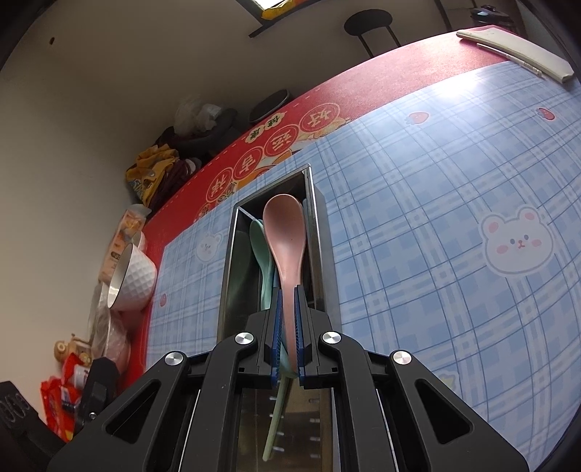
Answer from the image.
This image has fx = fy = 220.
more distant of pixel <393, 313> / pixel <248, 119> = pixel <248, 119>
depth reading for pixel <251, 184> = 32 cm
depth at pixel <229, 98> = 95 cm
point-to-point distance pixel <348, 219>–pixel <229, 98> = 109 cm
measured depth of pixel <348, 219> = 19 cm
depth reading for pixel <290, 210> = 19 cm
